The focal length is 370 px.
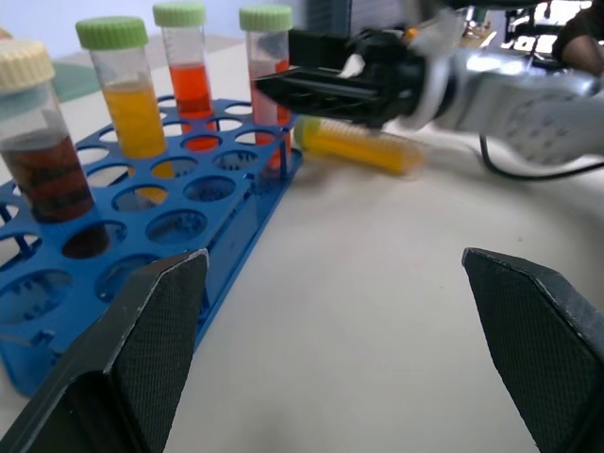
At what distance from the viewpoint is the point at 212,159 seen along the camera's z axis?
23.1 centimetres

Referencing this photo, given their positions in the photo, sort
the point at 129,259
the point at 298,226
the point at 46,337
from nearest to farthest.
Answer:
the point at 46,337 → the point at 129,259 → the point at 298,226

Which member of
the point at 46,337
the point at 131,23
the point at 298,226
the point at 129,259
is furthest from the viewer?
the point at 298,226

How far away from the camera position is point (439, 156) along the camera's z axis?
32.9 centimetres

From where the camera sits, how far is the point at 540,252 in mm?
226

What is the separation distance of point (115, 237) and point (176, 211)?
0.104 ft

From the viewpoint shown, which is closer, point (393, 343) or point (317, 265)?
point (393, 343)

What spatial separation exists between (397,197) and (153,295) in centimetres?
23.2

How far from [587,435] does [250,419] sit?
0.383 feet

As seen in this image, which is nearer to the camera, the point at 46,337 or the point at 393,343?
the point at 46,337

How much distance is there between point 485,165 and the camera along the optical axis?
0.31 metres

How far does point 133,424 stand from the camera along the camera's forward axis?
0.06 meters

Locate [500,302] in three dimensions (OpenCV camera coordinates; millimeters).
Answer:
(45, 17, 84)

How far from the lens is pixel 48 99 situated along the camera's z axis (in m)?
0.15

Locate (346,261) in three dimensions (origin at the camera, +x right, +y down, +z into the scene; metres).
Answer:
(0.026, 0.020, 0.221)

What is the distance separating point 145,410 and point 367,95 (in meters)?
0.22

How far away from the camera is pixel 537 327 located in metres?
0.07

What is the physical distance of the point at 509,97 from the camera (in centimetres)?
26.1

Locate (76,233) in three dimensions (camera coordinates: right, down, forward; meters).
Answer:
(-0.107, 0.002, 0.176)

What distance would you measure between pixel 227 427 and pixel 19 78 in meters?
0.16

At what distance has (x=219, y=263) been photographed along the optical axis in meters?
0.19

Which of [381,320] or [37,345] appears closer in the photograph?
[37,345]

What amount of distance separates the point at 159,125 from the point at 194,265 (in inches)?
6.72
